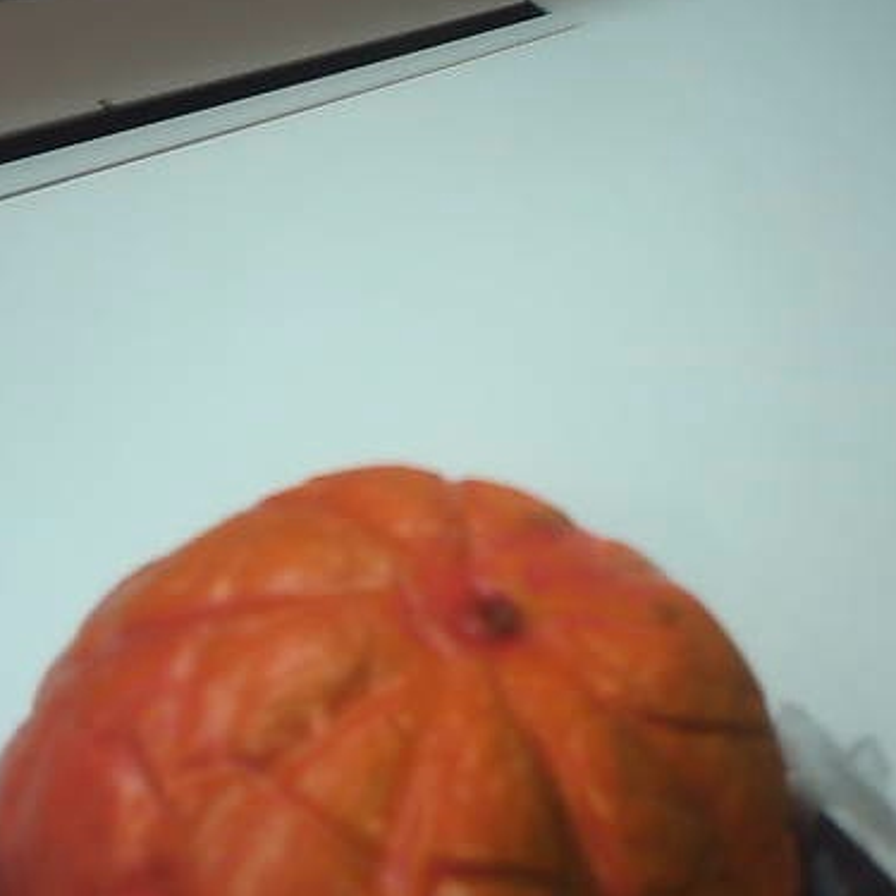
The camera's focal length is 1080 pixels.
side shift to align with the fruit at (402, 727)	0.2 inches to the right
the fruit at (402, 727) depth value	3.0 inches
